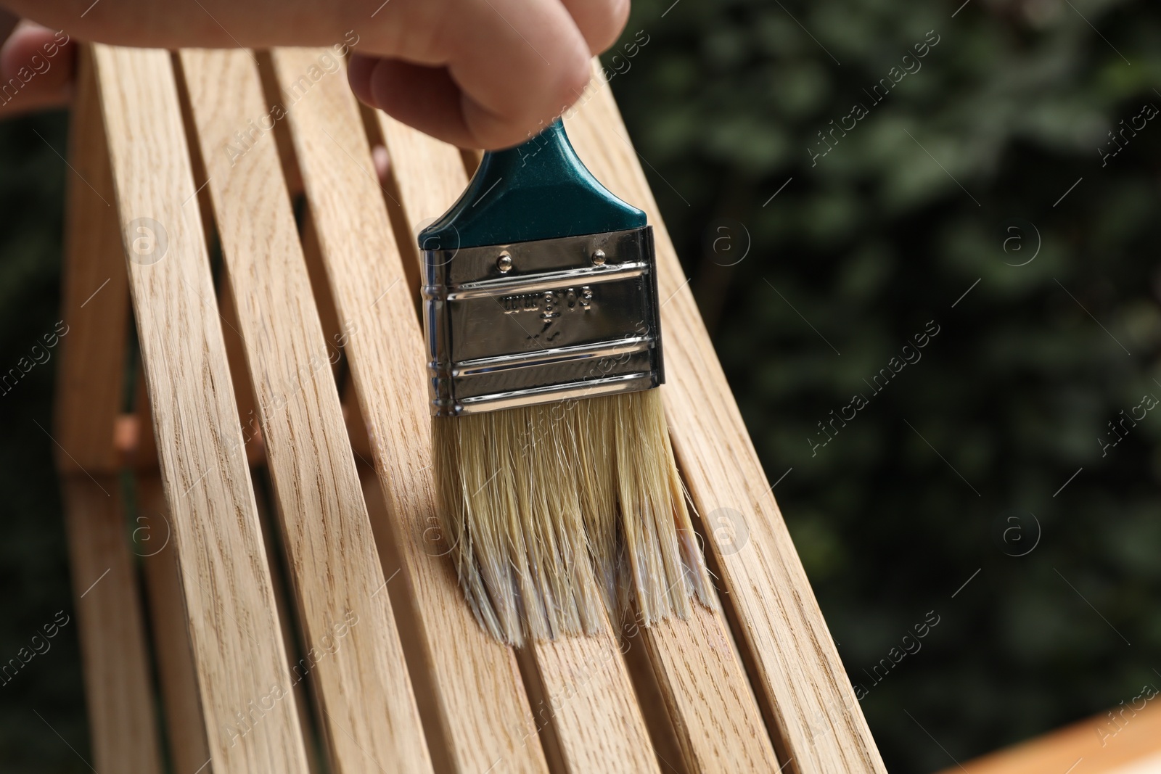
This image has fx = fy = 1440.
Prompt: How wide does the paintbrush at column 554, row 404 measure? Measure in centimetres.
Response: 5.0 cm

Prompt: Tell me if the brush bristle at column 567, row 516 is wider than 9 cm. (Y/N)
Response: N.

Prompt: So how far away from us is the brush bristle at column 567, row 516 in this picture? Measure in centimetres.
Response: About 32.0 cm from the camera.

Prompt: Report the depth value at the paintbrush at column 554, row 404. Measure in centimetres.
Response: Its depth is about 31.8 cm.

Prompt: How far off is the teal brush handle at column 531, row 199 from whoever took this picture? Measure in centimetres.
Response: Somewhere near 30.6 cm.

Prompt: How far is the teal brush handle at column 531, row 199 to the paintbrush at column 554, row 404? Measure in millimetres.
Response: The distance is about 46 mm.

